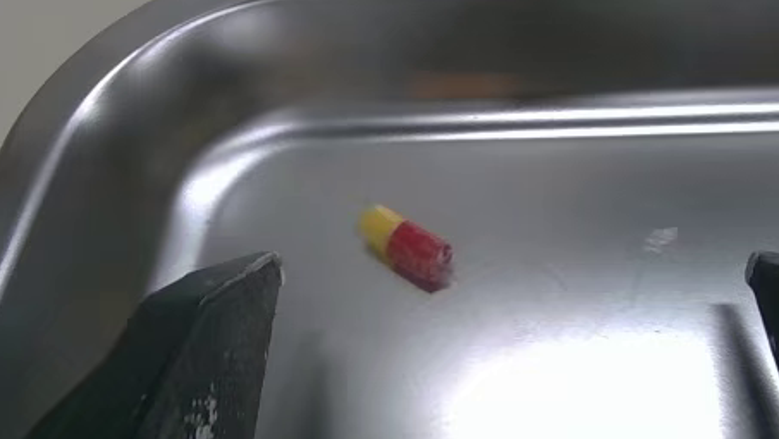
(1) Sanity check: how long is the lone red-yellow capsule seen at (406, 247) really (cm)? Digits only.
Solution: 1.9
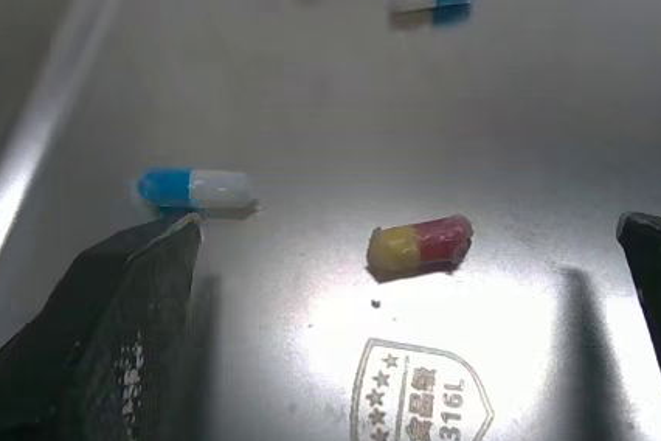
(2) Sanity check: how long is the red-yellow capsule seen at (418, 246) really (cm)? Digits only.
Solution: 2.0
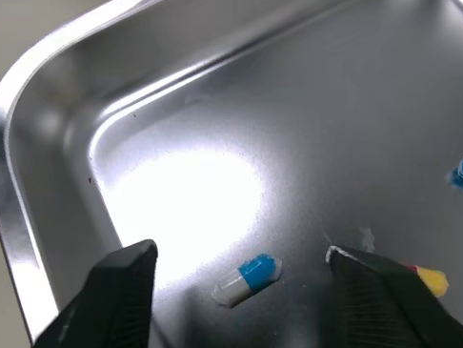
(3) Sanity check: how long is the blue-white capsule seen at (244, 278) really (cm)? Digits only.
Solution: 2.5
